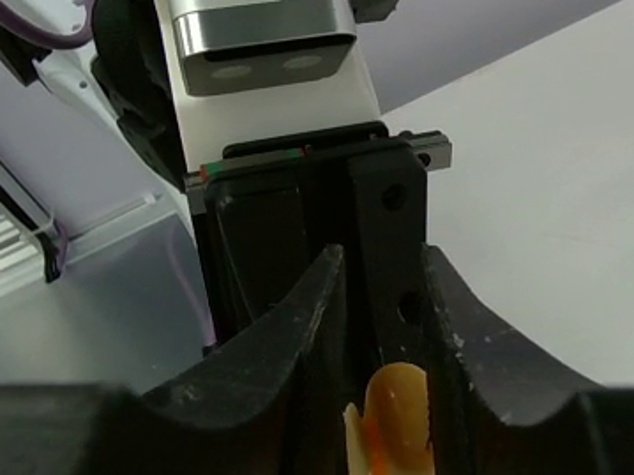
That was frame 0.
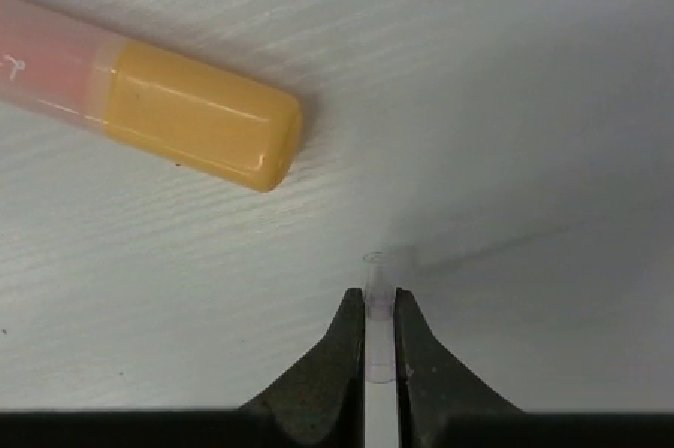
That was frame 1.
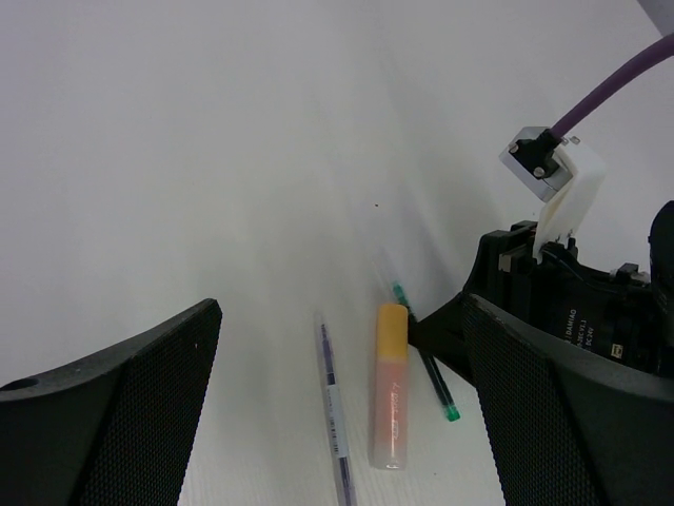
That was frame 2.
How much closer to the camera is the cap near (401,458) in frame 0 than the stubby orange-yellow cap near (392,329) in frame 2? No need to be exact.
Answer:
18 cm
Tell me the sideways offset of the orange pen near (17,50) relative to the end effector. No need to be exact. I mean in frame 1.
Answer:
8 cm left
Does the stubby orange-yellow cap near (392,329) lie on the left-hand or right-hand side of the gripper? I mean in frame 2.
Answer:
Right
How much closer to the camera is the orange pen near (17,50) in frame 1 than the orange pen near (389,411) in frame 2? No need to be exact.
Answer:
17 cm
